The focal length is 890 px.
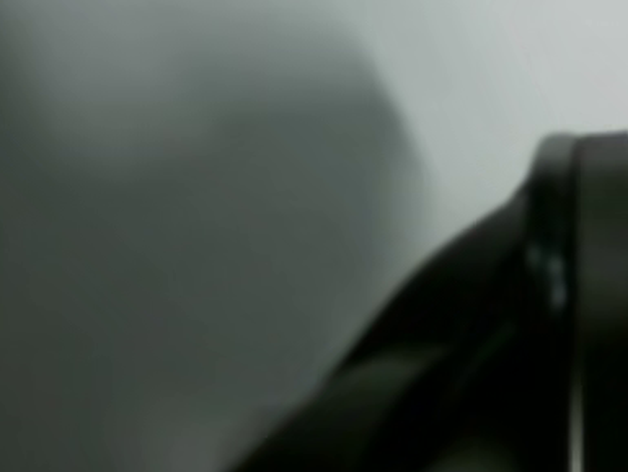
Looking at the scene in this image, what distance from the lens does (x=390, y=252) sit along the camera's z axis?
0.644 ft

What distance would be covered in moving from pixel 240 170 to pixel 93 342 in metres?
0.057

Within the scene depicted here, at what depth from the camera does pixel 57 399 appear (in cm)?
24.2

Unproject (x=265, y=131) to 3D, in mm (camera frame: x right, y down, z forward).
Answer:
(-9, -24, 211)

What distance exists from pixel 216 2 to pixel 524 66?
7.4 cm

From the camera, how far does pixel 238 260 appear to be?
21.6cm

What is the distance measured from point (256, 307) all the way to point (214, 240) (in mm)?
19

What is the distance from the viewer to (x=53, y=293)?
0.795 feet

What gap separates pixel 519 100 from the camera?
0.593 feet

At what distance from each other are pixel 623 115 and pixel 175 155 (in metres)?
0.105

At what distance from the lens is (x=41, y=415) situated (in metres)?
0.245

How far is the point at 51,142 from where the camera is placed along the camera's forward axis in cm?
23.8

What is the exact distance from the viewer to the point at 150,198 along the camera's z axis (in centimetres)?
22.7

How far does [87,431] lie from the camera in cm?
23.8

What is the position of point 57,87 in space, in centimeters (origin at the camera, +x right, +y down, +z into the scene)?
(-5.7, -3.5, 23.6)

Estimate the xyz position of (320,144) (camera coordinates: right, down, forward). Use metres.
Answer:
(0.002, -0.020, 0.204)

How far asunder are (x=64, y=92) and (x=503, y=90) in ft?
0.354
